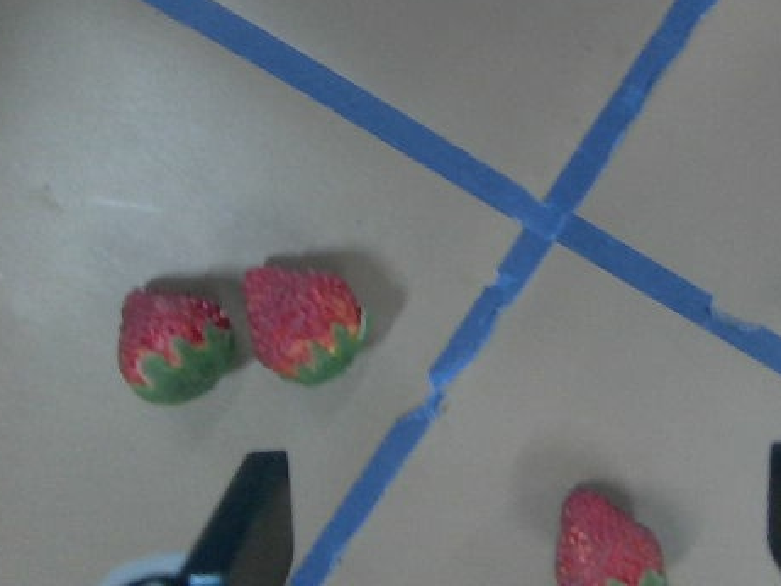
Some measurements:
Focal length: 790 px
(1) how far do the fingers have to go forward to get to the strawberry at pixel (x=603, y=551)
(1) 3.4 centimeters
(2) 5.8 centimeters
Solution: 2
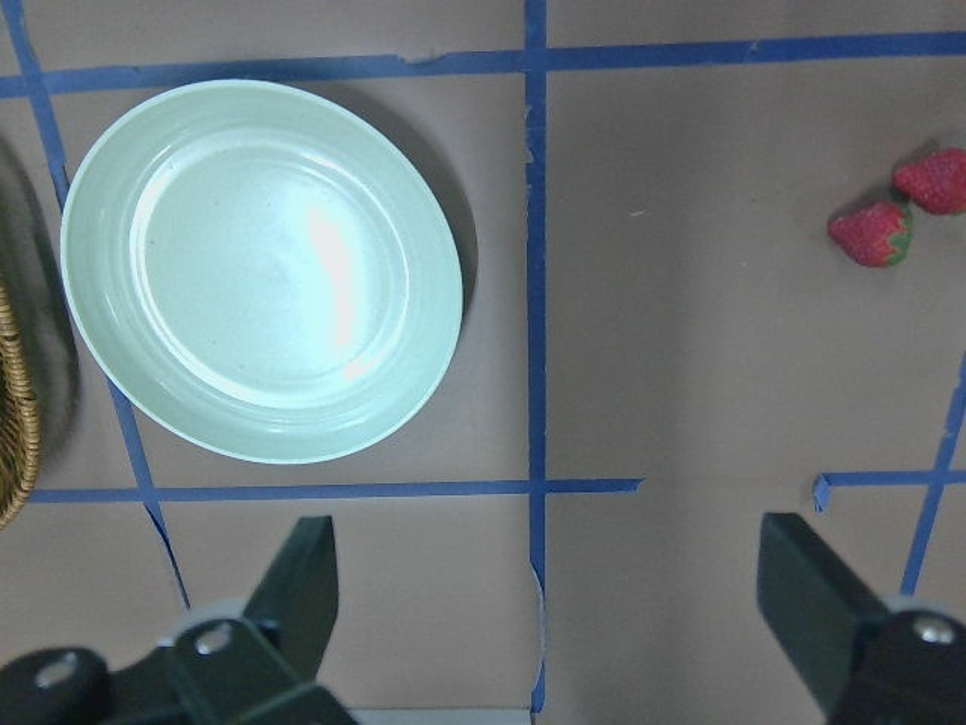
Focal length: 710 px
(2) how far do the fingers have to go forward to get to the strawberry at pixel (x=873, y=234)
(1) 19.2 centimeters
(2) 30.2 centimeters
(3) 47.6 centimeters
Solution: 1
